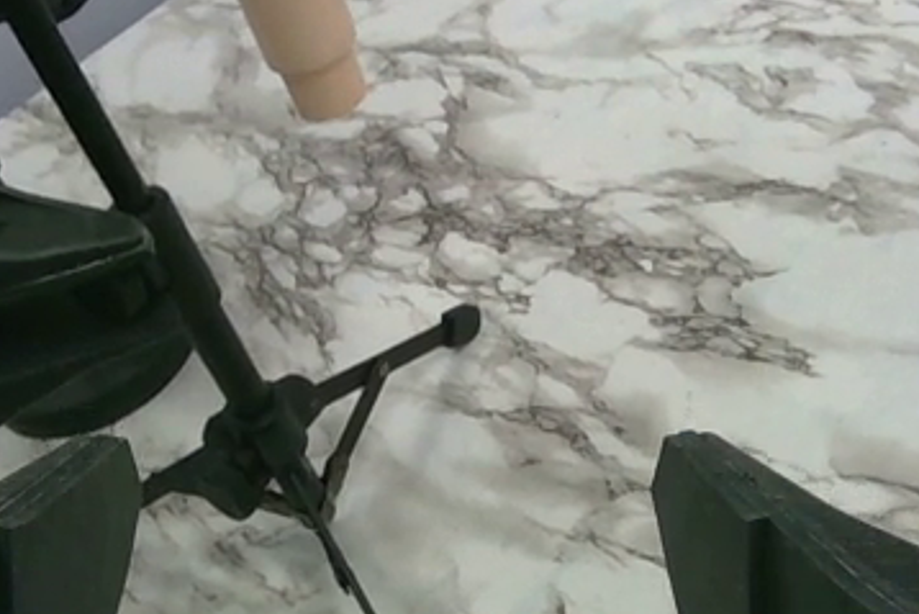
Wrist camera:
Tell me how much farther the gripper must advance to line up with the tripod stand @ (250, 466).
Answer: 10.3 cm
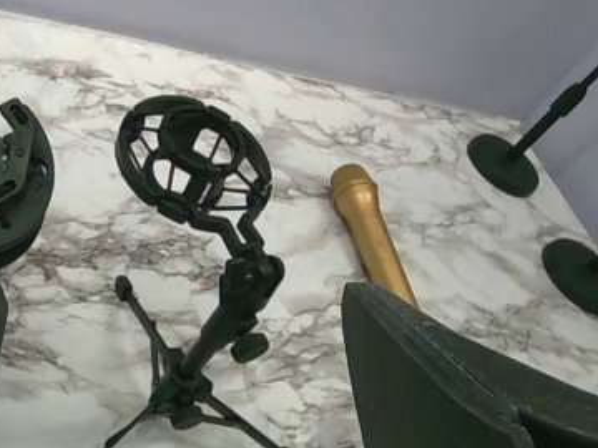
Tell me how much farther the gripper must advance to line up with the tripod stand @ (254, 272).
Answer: 11.3 cm
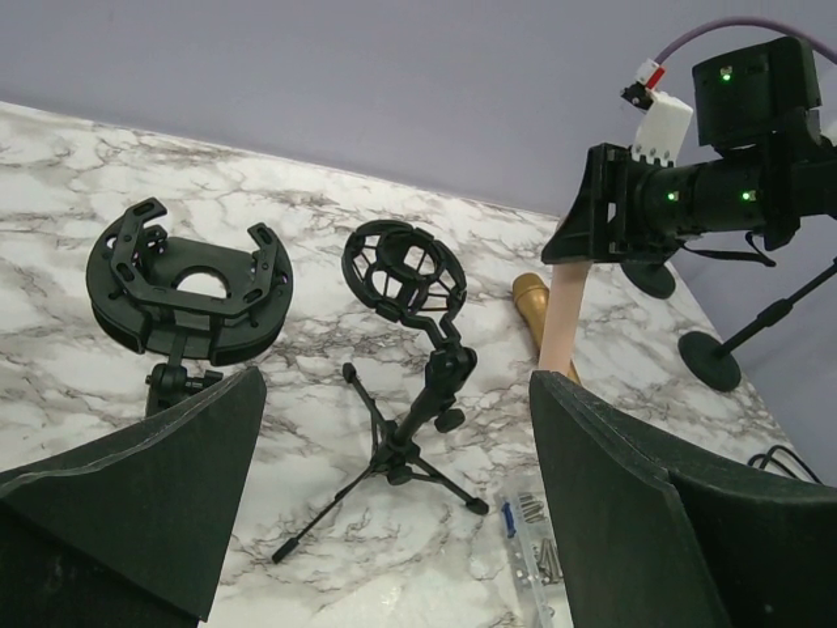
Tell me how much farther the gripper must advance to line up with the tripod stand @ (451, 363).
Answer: 11.0 cm
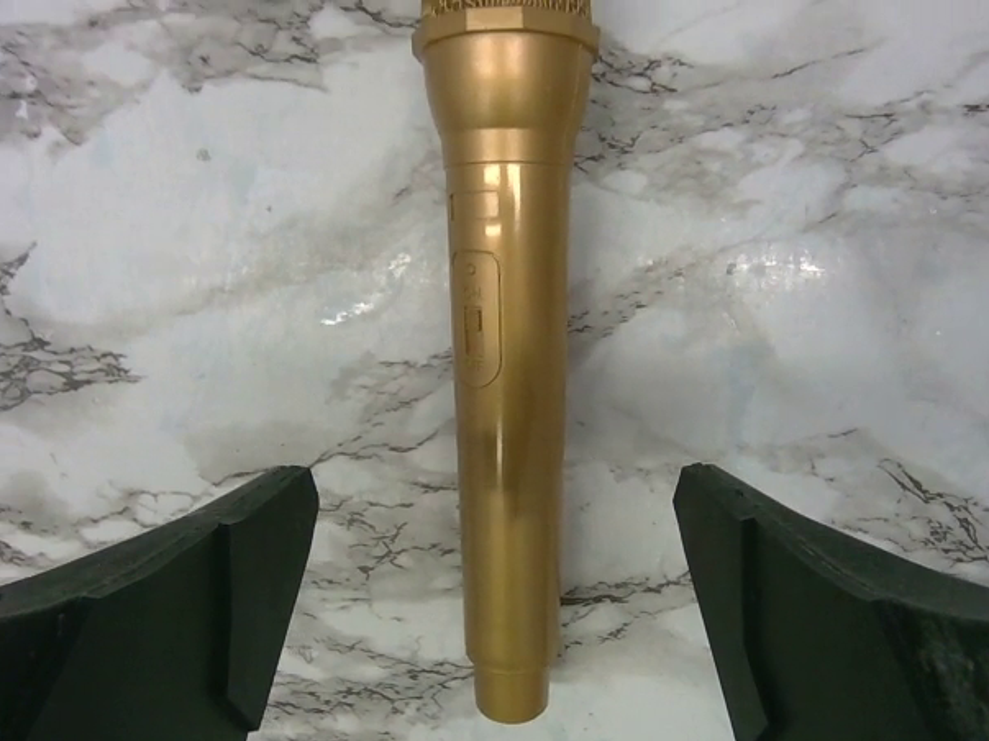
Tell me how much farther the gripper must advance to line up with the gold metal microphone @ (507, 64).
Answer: 8.2 cm
